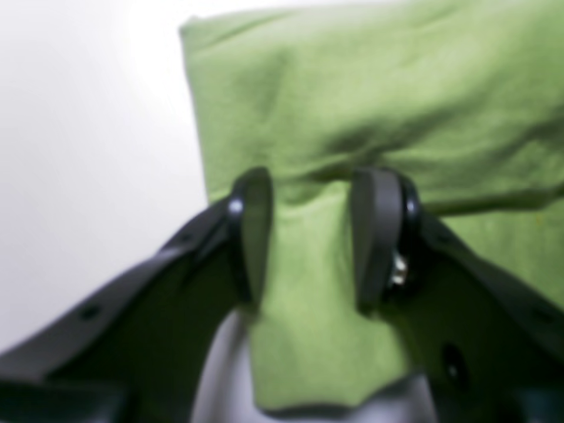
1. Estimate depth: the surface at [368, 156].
Around 11.1 cm.
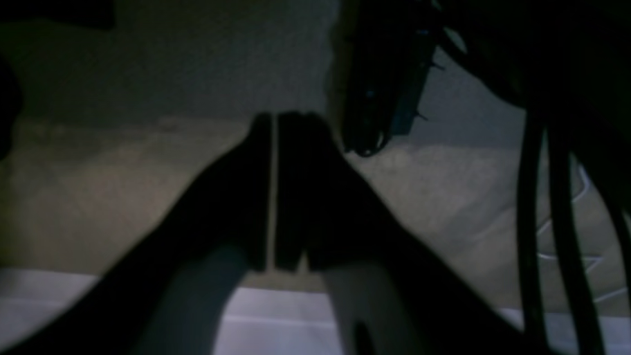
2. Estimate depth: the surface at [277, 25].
Around 57.6 cm.
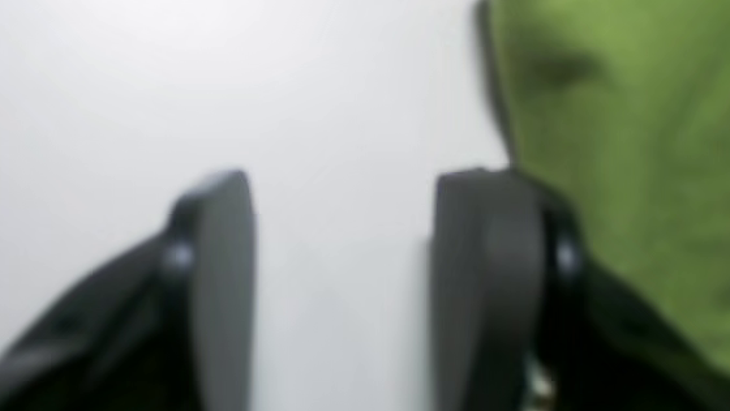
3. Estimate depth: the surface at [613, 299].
Around 8.6 cm.
